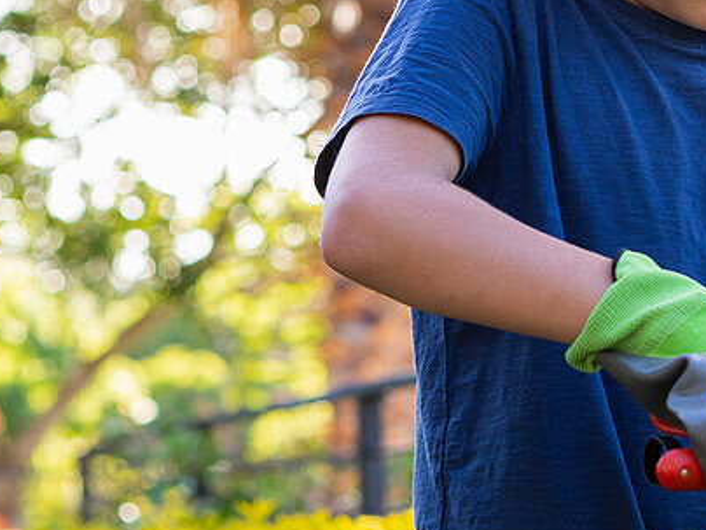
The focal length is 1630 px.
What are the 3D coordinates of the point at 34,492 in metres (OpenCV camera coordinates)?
(-5.13, 3.67, 27.84)

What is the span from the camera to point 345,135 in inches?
51.1

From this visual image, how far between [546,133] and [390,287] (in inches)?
9.3

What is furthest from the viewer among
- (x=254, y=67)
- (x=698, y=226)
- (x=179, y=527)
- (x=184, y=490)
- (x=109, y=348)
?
(x=109, y=348)

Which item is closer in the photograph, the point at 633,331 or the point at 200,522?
the point at 633,331

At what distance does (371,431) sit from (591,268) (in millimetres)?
3939

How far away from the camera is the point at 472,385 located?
1.38 m

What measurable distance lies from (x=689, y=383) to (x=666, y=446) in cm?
22

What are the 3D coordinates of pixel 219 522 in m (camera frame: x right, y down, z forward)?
(-0.37, 0.73, 4.78)

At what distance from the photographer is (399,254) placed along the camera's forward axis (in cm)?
121

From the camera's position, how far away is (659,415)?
3.61 ft

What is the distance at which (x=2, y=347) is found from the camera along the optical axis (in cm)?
2168

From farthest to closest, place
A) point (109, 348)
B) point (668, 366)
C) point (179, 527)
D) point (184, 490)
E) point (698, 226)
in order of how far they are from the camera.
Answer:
1. point (109, 348)
2. point (184, 490)
3. point (179, 527)
4. point (698, 226)
5. point (668, 366)

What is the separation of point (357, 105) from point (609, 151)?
23 cm

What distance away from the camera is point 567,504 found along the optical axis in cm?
131

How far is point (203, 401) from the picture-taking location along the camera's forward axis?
27933 mm

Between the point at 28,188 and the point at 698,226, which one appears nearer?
the point at 698,226

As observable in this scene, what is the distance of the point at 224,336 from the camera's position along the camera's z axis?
21482 millimetres

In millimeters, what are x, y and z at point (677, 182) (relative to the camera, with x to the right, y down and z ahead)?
(277, -70, 1376)

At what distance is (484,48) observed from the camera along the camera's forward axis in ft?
4.37

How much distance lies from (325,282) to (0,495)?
5818mm

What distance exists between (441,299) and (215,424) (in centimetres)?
529

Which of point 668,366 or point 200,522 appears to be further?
point 200,522
